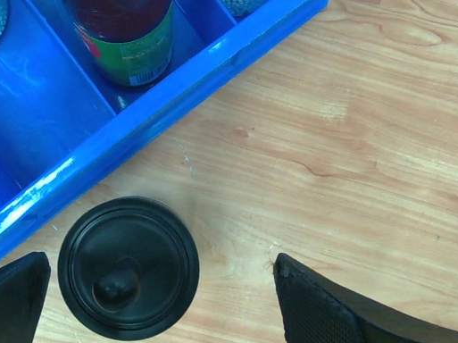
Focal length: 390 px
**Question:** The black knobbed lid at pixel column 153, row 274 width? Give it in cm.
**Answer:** 6.1

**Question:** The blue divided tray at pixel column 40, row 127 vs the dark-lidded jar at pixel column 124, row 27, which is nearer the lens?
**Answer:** dark-lidded jar

